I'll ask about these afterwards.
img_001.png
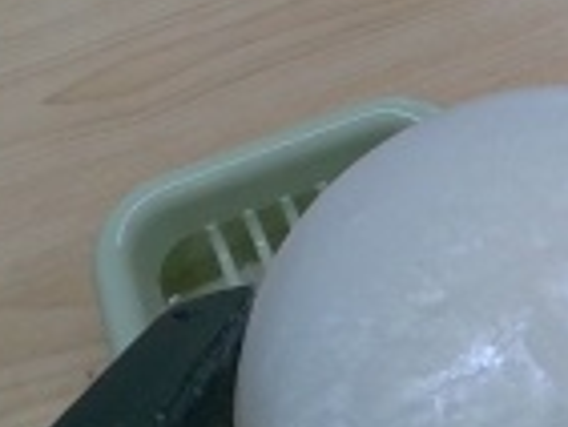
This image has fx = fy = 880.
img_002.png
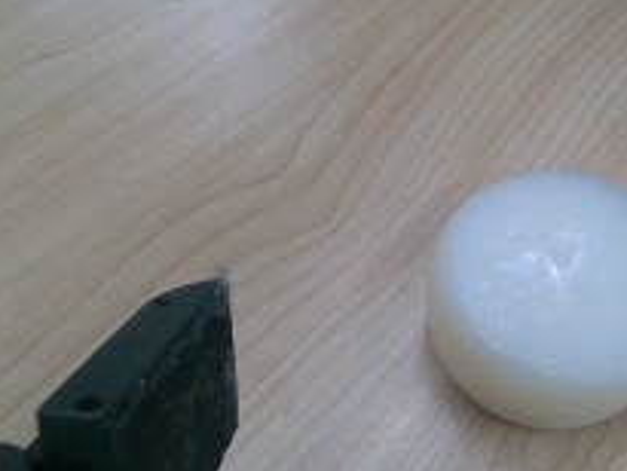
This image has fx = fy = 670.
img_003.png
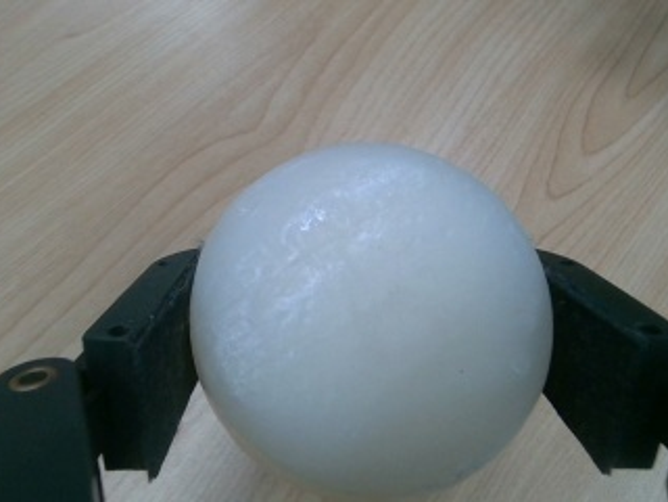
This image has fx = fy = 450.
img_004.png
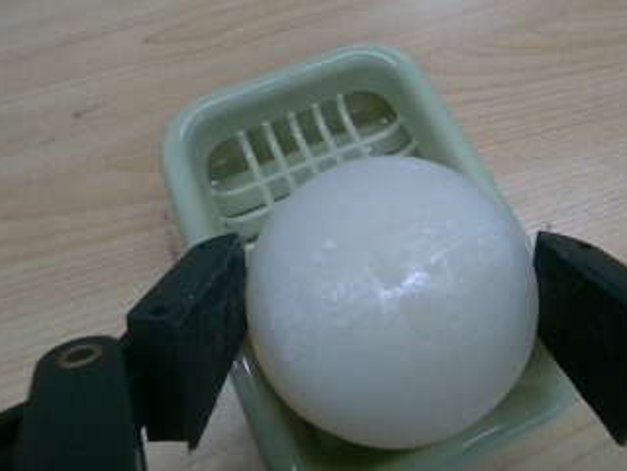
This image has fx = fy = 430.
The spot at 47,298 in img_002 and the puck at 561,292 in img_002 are 150 millimetres apart.
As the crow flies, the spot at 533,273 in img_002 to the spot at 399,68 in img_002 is 119 millimetres.
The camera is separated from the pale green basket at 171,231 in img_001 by 199 millimetres.
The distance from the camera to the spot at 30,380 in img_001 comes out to 217 millimetres.
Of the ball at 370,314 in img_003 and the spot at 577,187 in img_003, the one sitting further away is the spot at 577,187 in img_003.
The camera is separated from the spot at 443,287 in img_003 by 70 millimetres.
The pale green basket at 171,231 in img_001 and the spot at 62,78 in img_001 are 81 millimetres apart.
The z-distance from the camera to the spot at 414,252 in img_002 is 202 millimetres.
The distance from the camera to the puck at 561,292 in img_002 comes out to 148 millimetres.
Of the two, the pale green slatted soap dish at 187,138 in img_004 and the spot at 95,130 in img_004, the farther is the spot at 95,130 in img_004.
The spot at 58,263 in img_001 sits 231 millimetres from the camera.
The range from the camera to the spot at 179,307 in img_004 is 69 millimetres.
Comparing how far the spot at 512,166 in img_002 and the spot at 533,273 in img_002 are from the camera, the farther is the spot at 512,166 in img_002.
